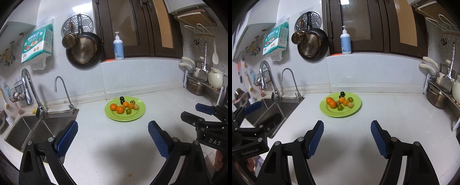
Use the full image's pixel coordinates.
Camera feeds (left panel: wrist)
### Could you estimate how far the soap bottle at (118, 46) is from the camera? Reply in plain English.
I'd say 46.0 centimeters.

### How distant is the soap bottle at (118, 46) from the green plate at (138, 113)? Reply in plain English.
The distance is about 39.3 centimeters.

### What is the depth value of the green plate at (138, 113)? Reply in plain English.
About 39.9 centimeters from the camera.

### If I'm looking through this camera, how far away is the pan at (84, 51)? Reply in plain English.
It's roughly 40.9 centimeters from the lens.

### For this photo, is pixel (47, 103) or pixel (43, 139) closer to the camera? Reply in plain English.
Pixel (43, 139) sits closer.

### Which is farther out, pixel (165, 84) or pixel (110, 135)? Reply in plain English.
That would be pixel (165, 84).

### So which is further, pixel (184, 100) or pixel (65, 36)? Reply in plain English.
The farther one is pixel (184, 100).

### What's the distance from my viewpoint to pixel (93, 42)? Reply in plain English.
The camera is 38.9 centimeters from pixel (93, 42).

